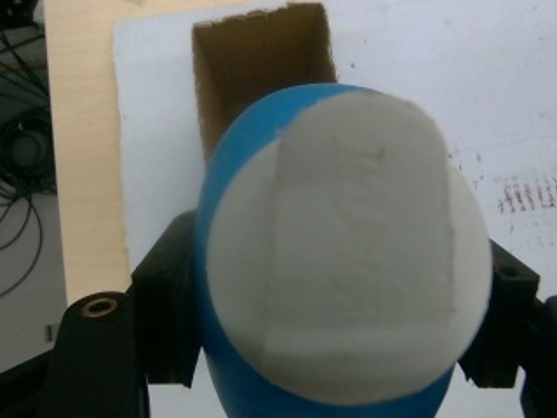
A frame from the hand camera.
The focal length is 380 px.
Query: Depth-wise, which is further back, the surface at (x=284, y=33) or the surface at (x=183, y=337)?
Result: surface at (x=284, y=33)
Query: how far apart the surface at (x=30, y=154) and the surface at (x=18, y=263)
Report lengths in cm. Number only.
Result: 29.4
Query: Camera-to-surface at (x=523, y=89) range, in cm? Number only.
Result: 42.2
